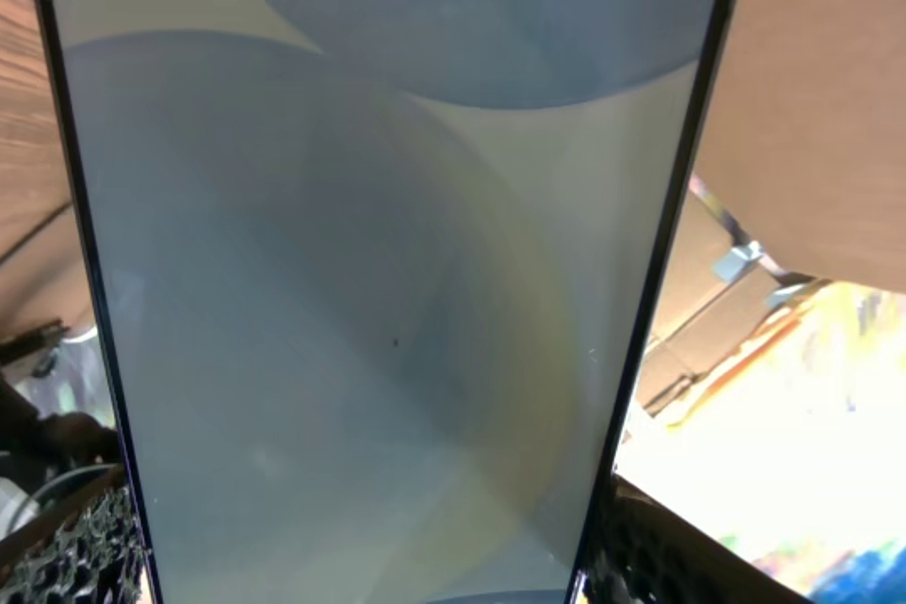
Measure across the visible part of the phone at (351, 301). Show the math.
Physical span: about 7.7 cm
Opposite edges: (96, 301), (655, 301)
Span in pixels = 655 - 96 = 559 px
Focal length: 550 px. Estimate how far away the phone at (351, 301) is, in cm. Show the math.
Distance from the camera = focal length * physical span / span in pixels = 550 * 7.7 / 559 = 7.6 cm
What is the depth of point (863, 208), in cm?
61.7
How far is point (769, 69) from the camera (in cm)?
56.7
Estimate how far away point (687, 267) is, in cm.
99.4
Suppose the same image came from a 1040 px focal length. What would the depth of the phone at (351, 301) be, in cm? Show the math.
Distance from the camera = focal length * physical span / span in pixels = 1040 * 7.7 / 559 = 14.3 cm
